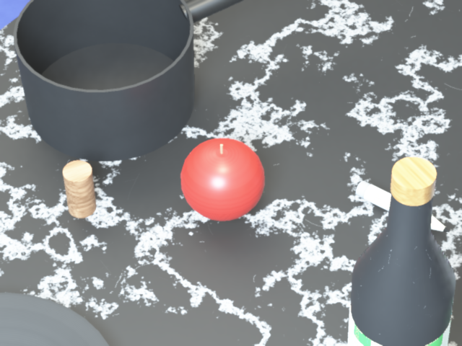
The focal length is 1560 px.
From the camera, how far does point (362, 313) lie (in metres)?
1.141

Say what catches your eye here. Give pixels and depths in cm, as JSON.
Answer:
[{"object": "pot", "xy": [109, 61], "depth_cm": 157.4}]

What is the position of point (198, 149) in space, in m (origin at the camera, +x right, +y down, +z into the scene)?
(-0.029, -0.021, 1.406)

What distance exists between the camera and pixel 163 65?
156.9 centimetres

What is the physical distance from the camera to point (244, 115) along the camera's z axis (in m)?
1.524

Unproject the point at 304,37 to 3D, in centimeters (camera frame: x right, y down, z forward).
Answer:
(7.5, -13.9, 159.8)

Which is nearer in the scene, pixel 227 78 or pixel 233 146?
pixel 233 146

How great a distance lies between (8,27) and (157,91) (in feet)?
0.829

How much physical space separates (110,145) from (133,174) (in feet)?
0.116

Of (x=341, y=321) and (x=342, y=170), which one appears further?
(x=342, y=170)

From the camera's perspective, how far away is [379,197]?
1.431 metres

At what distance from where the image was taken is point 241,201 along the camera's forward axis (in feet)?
4.568

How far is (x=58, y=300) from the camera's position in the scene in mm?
1374

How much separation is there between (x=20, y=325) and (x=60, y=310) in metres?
0.037

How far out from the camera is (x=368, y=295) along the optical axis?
1127 mm

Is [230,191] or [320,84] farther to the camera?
[320,84]

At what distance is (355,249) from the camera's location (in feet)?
4.617

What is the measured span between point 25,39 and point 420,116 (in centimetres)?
39.0
